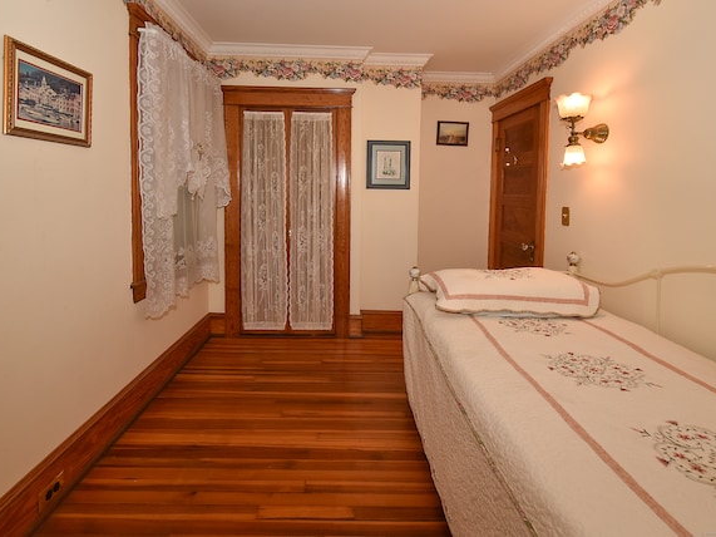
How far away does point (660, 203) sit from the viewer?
7.74ft

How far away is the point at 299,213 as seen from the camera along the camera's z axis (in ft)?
13.8

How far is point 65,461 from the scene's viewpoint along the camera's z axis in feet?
6.52

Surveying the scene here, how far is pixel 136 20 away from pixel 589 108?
2670mm

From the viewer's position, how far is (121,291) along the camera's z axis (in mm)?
2488

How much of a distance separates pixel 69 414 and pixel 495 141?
404 centimetres

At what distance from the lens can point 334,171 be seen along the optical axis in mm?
4211

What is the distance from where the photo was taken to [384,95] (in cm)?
422

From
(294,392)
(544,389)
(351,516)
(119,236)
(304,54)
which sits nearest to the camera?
(544,389)

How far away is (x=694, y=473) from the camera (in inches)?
42.2

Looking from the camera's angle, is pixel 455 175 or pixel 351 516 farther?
pixel 455 175

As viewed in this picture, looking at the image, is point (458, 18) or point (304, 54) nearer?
point (458, 18)

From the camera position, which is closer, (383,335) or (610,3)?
(610,3)

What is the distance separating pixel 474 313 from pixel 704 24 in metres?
1.59

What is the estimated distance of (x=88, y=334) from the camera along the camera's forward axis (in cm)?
218

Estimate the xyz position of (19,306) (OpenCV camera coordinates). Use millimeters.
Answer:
(-1227, 139, 1710)

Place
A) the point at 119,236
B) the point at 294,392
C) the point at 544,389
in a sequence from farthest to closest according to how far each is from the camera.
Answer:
the point at 294,392 > the point at 119,236 > the point at 544,389

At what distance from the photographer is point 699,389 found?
155 cm

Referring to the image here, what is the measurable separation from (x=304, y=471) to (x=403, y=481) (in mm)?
453

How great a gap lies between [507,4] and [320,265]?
2406 mm

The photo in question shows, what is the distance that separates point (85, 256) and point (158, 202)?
62cm

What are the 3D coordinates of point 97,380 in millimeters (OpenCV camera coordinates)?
(-1252, 538, 2275)

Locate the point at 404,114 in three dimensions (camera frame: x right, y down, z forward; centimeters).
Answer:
(41, -135, 424)
